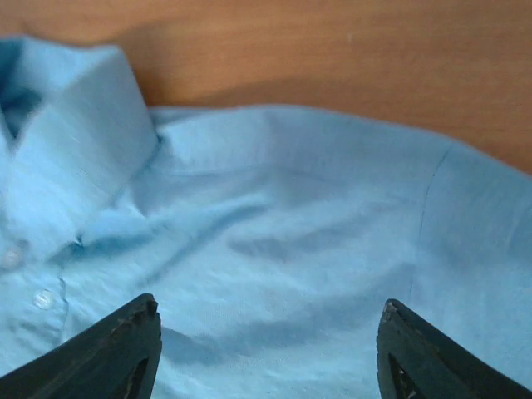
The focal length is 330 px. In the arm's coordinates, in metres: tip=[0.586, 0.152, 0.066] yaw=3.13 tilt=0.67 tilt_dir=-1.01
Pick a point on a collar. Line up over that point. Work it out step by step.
Collar: at (78, 133)
Where the gripper would land: (311, 283)
Offset right in the image ≈ -0.094 m
Offset up in the image ≈ 0.065 m
Image right, in the arm's axes = (cos(yaw), sin(yaw)) = (cos(3.13), sin(3.13)) = (-1.000, 0.012)
Image up, in the arm's axes = (-sin(yaw), cos(yaw)) = (-0.012, -1.000)
Move = offset right * image right + offset up * image up = -0.094 * (-1.000, 0.012) + 0.065 * (-0.012, -1.000) = (0.093, -0.066) m
Target = tip + move = (0.586, 0.152) + (0.093, -0.066) = (0.679, 0.086) m
Length of the move = sqrt(0.093^2 + (-0.066)^2) = 0.114 m
Lined up before the move (within 0.02 m)? 0.114 >= 0.02, so no
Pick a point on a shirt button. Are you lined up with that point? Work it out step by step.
Shirt button: at (43, 299)
Where the gripper would land: (311, 283)
Offset right in the image ≈ -0.177 m
Offset up in the image ≈ -0.023 m
Image right, in the arm's axes = (cos(yaw), sin(yaw)) = (cos(3.13), sin(3.13)) = (-1.000, 0.012)
Image up, in the arm's axes = (-sin(yaw), cos(yaw)) = (-0.012, -1.000)
Move = offset right * image right + offset up * image up = -0.177 * (-1.000, 0.012) + (-0.023) * (-0.012, -1.000) = (0.177, 0.021) m
Target = tip + move = (0.586, 0.152) + (0.177, 0.021) = (0.763, 0.173) m
Length of the move = sqrt(0.177^2 + 0.021^2) = 0.178 m
Lined up (within 0.02 m)? 0.178 >= 0.02, so no
